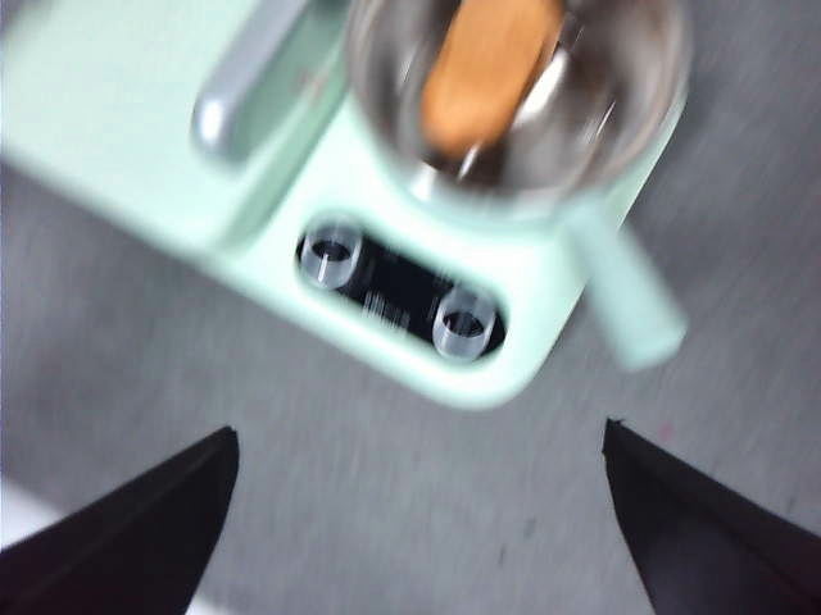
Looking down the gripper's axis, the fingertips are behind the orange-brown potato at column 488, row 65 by 0.189 m.
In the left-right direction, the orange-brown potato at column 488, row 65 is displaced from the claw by 0.031 m to the right.
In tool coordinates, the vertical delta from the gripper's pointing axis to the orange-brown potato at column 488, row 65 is 0.079 m up.
